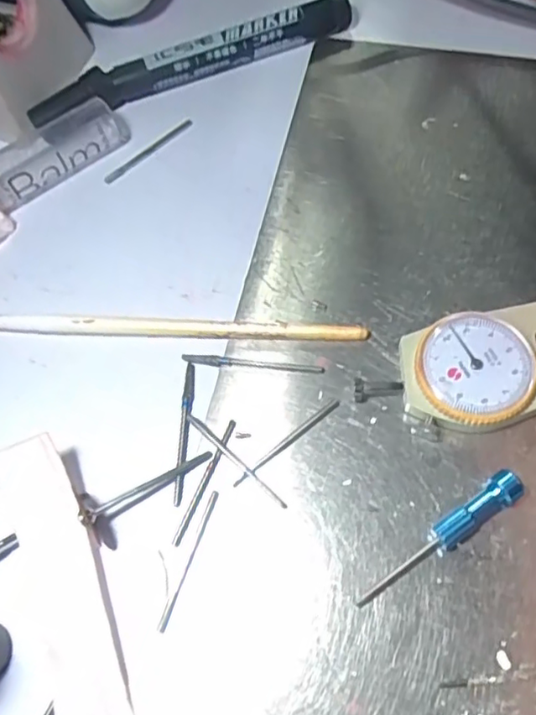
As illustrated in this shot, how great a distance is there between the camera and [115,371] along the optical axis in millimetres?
221

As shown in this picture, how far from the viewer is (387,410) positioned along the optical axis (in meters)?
0.204

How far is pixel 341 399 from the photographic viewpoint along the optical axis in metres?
0.207

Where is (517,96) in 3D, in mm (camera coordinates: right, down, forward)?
(104, -109, 258)

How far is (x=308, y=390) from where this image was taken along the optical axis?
20.9 centimetres

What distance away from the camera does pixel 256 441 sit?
20.3 cm

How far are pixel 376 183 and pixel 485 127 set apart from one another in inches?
2.06

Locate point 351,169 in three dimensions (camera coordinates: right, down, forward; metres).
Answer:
(0.034, -0.075, 0.249)

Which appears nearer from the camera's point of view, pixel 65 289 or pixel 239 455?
pixel 239 455

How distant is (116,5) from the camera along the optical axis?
27.5cm

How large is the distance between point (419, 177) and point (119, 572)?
0.180m

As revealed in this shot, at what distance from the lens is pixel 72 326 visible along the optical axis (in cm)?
22.4

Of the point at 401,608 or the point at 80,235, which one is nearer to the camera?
the point at 401,608

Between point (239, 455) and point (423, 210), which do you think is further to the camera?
point (423, 210)

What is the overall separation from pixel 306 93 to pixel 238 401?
0.484 feet

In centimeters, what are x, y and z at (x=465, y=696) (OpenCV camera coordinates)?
(5.5, 9.4, 16.7)

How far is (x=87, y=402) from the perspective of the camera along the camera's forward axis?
0.715ft

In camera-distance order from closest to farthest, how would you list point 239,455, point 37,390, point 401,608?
point 401,608 → point 239,455 → point 37,390

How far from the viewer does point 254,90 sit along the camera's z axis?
0.273 meters

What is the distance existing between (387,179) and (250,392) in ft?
0.340

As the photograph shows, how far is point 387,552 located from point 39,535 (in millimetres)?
107

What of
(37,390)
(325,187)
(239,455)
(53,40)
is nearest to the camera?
(239,455)

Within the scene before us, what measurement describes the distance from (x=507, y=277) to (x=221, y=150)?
0.417 ft
